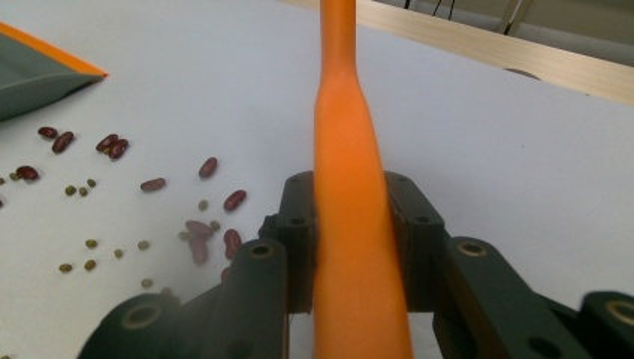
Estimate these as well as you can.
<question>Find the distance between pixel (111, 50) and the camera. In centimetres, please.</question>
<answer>Approx. 29.6 centimetres.</answer>
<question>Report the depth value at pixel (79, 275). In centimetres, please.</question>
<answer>Approx. 16.1 centimetres.</answer>
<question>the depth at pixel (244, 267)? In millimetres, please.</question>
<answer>Approx. 66 millimetres.</answer>
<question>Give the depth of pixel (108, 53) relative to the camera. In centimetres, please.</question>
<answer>Approx. 29.4 centimetres.</answer>
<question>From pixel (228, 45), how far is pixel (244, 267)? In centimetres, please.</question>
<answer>Approx. 27.8 centimetres.</answer>
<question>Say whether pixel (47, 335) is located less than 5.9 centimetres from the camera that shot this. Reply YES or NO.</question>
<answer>NO.</answer>
